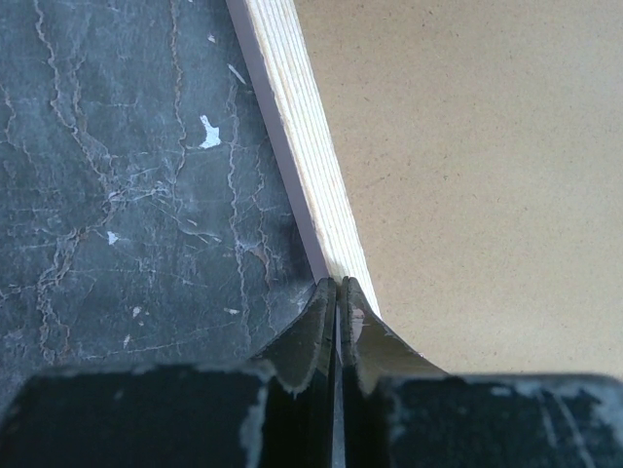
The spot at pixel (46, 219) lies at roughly 134 mm from the camera.
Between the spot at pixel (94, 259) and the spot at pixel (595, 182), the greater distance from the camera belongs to the spot at pixel (595, 182).
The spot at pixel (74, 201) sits 136 mm from the camera.
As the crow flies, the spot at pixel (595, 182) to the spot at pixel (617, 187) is 19 mm.
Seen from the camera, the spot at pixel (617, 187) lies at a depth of 211 mm.
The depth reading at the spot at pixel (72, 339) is 143 mm.
